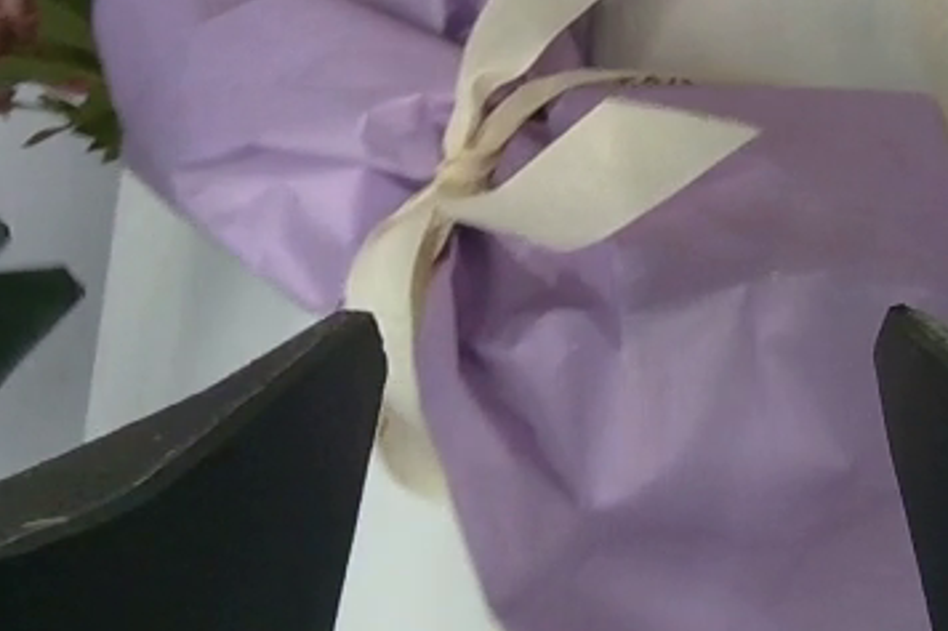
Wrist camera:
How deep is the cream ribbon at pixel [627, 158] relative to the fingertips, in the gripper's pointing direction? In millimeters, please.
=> 68 millimeters.
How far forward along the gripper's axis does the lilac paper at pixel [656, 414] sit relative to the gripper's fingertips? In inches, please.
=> 1.0 inches.
